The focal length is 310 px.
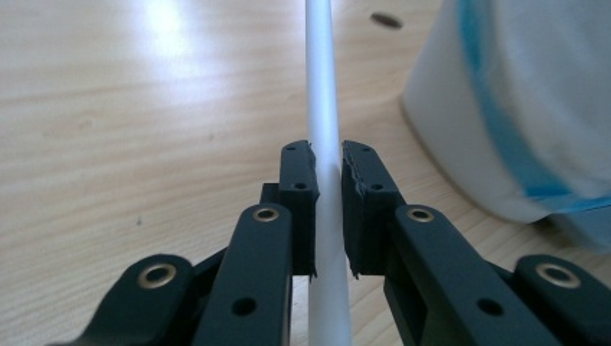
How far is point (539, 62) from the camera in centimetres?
15.0

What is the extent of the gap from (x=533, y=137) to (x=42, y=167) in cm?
28.0

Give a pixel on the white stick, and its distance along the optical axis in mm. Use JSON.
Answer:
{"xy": [326, 144], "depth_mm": 122}

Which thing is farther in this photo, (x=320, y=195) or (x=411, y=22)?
(x=411, y=22)

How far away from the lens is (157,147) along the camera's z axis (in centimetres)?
20.9

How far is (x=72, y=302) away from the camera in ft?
0.466

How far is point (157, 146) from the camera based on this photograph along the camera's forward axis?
0.210m

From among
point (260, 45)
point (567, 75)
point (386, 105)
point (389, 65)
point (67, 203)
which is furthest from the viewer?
point (389, 65)

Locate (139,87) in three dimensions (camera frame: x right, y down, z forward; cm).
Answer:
(-12.9, -6.7, 24.4)

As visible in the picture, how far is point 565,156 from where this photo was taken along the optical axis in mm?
163

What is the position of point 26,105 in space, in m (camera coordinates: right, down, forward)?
(-0.187, -0.045, 0.209)

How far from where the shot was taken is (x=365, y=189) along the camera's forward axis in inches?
3.29

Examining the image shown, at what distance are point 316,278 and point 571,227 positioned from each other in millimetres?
204

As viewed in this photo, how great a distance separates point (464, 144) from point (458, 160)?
0.014m

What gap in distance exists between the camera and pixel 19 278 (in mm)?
143

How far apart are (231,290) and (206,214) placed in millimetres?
139

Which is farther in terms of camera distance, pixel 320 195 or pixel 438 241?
pixel 320 195

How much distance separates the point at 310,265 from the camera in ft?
0.295
